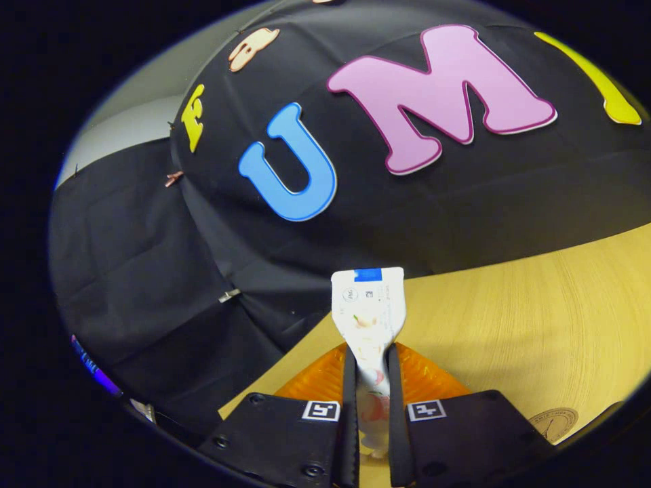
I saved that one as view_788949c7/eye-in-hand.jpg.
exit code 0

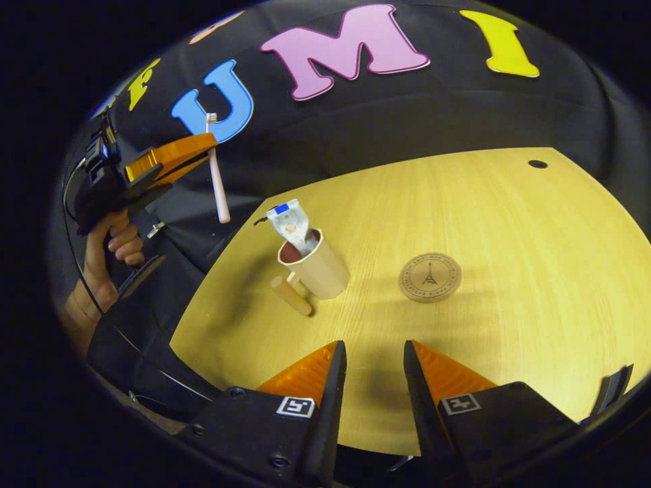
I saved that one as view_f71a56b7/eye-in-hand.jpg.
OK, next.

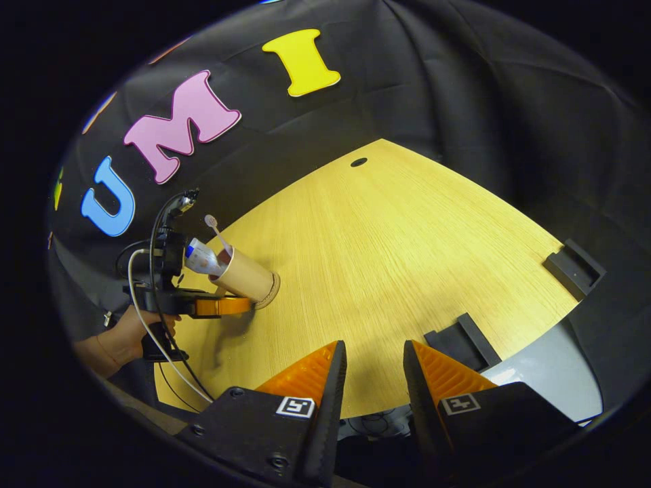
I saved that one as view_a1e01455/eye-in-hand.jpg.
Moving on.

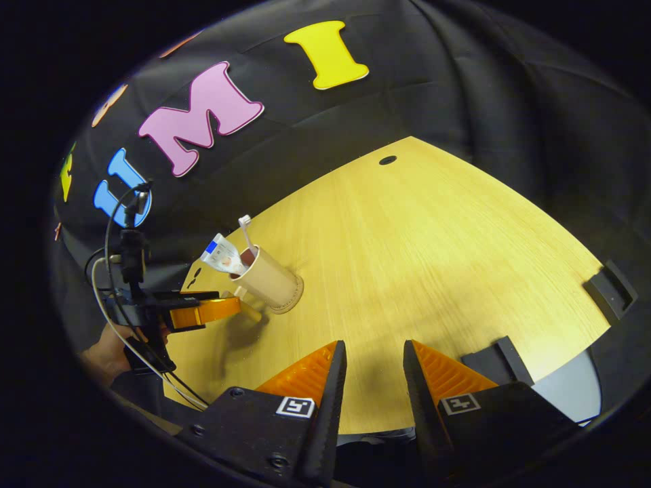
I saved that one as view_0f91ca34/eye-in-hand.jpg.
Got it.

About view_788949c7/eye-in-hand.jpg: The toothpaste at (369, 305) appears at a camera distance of 12.2 centimeters.
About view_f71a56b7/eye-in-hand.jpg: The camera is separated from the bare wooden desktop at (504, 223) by 27.8 centimeters.
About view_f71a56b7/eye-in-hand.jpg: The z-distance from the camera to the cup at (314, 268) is 30.8 centimeters.
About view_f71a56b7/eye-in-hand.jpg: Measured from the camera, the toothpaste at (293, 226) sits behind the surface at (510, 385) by 23.9 centimeters.
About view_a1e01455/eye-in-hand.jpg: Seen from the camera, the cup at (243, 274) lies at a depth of 35.5 centimeters.
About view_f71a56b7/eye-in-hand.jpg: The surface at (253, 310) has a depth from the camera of 42.9 centimeters.
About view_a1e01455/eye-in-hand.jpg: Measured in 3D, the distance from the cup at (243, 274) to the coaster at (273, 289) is 6.8 centimeters.
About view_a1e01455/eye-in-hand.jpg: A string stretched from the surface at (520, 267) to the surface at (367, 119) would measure 72.9 centimeters.
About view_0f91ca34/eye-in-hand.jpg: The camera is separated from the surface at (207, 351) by 42.2 centimeters.
